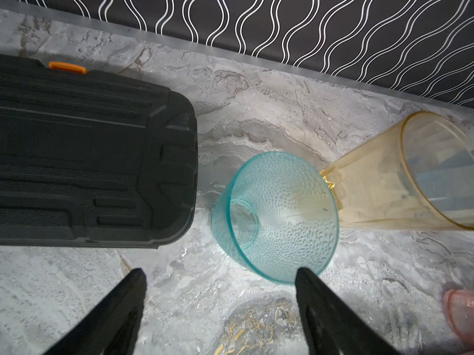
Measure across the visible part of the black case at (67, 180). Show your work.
Actual size ≈ 13.7 cm
Edges: (66, 246), (70, 72)
Size in the image = √((70 − 66)² + (246 − 72)²) = 174 px
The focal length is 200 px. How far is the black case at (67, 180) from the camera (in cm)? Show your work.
Depth = focal length × actual size / size in the image = 200 × 13.7 / 174 = 15.7 cm
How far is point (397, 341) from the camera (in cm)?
23.4
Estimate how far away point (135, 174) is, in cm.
16.1
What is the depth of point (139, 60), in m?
0.274
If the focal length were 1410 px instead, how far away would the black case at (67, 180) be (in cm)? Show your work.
Depth = focal length × actual size / size in the image = 1410 × 13.7 / 174 = 111.0 cm
